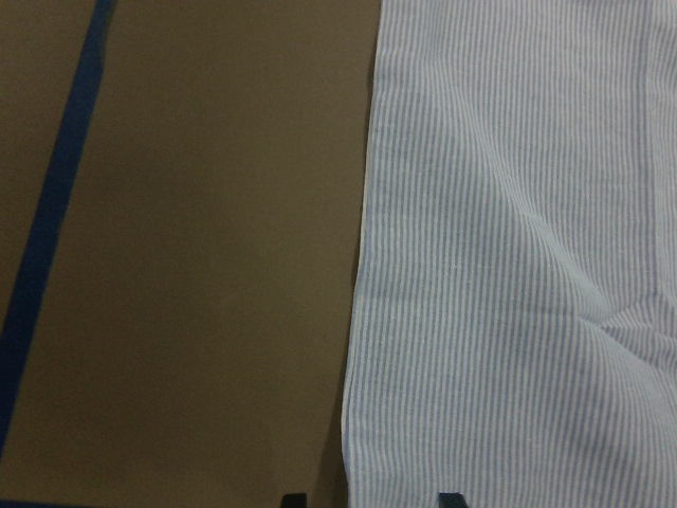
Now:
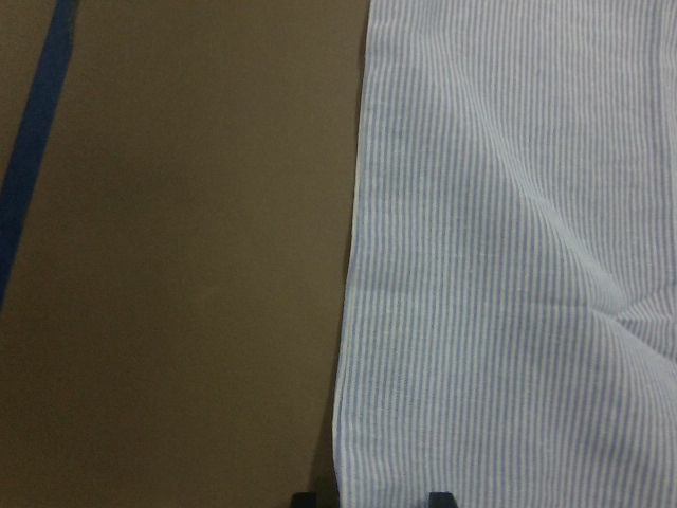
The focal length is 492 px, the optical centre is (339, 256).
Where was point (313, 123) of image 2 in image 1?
[325, 142]
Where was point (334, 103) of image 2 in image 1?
[345, 124]
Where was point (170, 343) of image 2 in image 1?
[193, 344]
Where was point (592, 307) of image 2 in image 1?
[579, 316]
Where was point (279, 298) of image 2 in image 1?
[293, 304]
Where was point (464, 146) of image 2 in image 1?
[464, 165]
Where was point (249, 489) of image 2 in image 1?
[264, 478]
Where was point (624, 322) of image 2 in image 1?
[608, 329]
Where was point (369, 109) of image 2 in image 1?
[377, 130]
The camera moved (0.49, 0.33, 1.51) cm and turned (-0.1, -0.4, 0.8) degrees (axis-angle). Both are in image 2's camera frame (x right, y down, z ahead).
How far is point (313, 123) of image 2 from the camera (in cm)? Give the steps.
In image 1: (325, 142)
Lens distortion: small
With the camera's turn undone = (325, 142) rotated by (0.1, 0.4, -0.8) degrees = (327, 141)
Parallax in y = 141 − 123 = 18 px
Pixels from centre = 141 − 256 = -115 px
Depth = (focal length × move down − pixels from centre × move ahead) / parallax = (492 × 0.33 − (-115) × 1.51) / 18 = (162.36 − (-173.65)) / 18 = 336.01 / 18 = 18.7 cm
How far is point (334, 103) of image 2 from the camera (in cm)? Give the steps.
In image 1: (345, 124)
Lens distortion: small
With the camera's turn undone = (345, 124) rotated by (0.1, 0.4, -0.8) degrees = (347, 123)
Parallax in y = 123 − 103 = 20 px
Pixels from centre = 123 − 256 = -133 px
Depth = (focal length × move down − pixels from centre × move ahead) / parallax = (492 × 0.33 − (-133) × 1.51) / 20 = (162.36 − (-200.83)) / 20 = 363.19 / 20 = 18.2 cm
